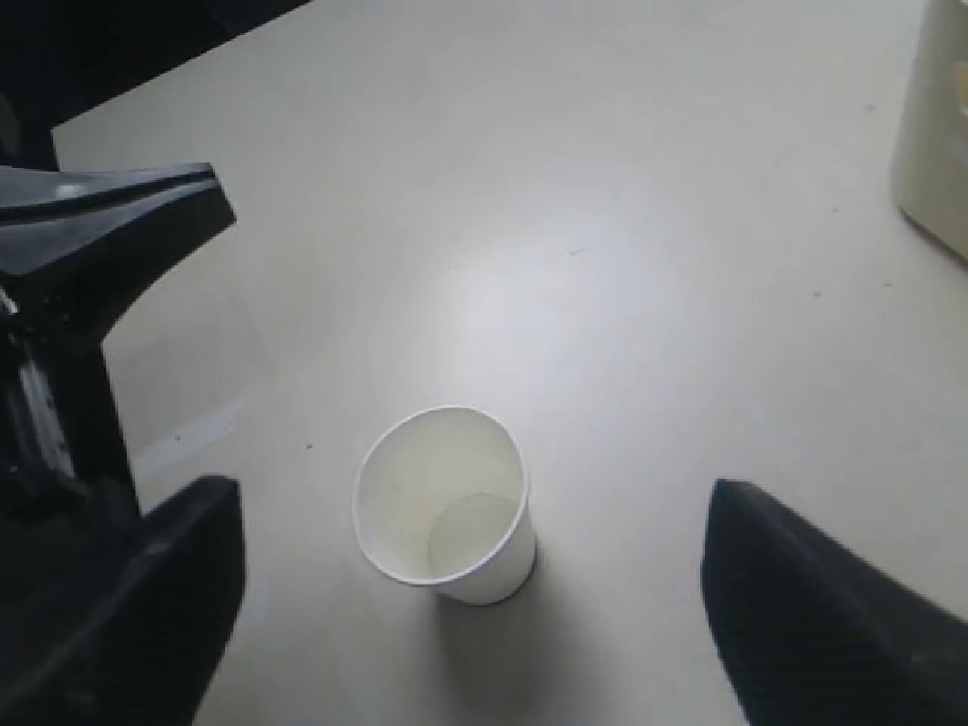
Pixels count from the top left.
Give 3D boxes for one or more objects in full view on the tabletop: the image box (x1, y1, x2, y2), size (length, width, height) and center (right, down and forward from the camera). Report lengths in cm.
- white cup: [352, 407, 537, 605]; [7.3, 6.9, 8.4]; [-1.1, 7.2, 33.4] cm

